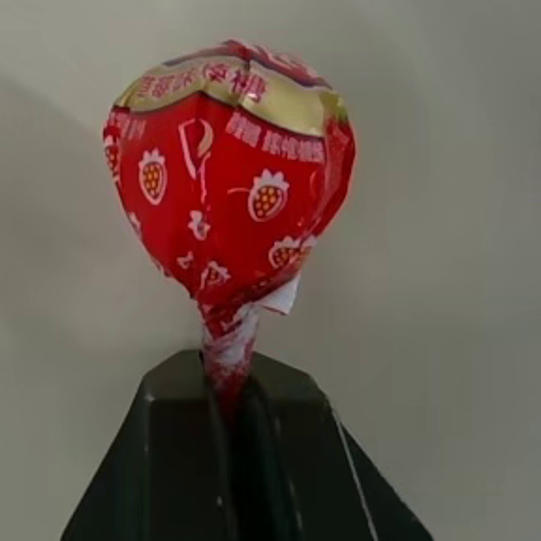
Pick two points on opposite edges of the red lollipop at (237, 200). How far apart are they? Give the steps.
Real size ≈ 2.6 cm
Endpoints: (146, 249), (353, 139)
Size in pixels = √((353 − 146)² + (249 − 139)²) = 234 px
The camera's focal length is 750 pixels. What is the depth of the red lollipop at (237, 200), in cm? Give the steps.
Distance from the camera = focal length × real size ÷ size in pixels = 750 × 2.6 ÷ 234 = 8.3 cm
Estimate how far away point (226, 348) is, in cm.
8.4
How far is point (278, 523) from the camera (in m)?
0.064
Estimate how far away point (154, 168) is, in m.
0.080
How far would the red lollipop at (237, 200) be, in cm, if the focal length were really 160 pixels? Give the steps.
Distance from the camera = focal length × real size ÷ size in pixels = 160 × 2.6 ÷ 234 = 1.8 cm
